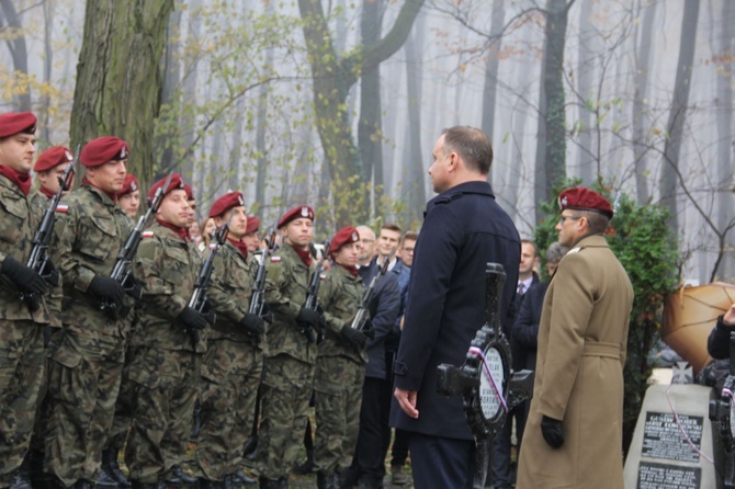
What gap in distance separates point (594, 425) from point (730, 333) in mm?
1525

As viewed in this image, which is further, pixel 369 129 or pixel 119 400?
pixel 369 129

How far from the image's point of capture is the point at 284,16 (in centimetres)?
2059

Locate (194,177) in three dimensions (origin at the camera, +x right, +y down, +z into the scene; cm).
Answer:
(-310, -121, 2047)

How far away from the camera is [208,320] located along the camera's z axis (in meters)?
8.09

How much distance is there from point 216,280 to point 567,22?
43.8ft

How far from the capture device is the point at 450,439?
5227 mm

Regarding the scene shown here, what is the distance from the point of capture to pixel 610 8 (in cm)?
2028

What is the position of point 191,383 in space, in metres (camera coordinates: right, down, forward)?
(-1.26, 1.00, 8.19)

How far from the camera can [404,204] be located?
20453 millimetres

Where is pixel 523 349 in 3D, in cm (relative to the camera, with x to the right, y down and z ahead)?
(137, 92, 998)

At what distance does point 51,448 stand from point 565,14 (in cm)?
1544

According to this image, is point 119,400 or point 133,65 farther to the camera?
point 133,65

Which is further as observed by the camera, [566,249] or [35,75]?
[35,75]

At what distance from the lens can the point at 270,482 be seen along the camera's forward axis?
8.81m

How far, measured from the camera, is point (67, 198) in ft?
24.1

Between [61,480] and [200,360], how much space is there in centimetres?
154

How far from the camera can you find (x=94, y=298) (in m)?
7.29

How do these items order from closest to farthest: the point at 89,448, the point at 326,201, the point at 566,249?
the point at 89,448
the point at 566,249
the point at 326,201

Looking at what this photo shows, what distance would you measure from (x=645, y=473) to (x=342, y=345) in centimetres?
271

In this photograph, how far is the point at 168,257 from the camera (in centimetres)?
810

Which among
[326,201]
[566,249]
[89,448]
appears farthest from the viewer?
[326,201]

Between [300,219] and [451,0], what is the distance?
12.6 metres
